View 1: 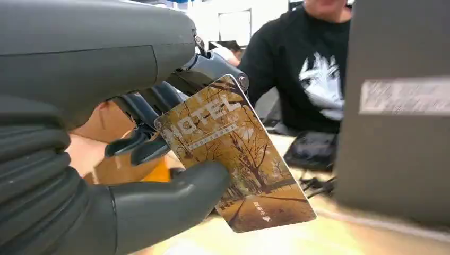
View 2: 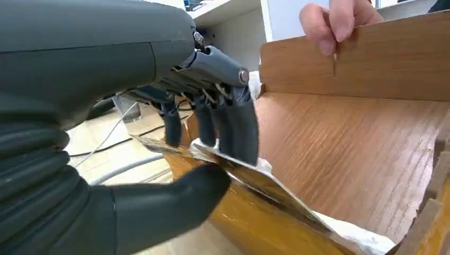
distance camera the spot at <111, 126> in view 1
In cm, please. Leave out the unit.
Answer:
34
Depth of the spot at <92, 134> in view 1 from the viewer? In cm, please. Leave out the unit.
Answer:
35
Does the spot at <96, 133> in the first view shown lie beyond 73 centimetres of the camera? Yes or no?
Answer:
no
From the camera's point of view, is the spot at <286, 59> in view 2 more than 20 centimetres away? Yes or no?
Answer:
yes
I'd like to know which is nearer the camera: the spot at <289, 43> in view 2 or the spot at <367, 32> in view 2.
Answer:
spot at <367, 32> in view 2
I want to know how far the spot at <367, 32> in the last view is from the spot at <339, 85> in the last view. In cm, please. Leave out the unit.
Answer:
6
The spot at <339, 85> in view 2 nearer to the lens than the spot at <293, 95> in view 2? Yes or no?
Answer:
yes
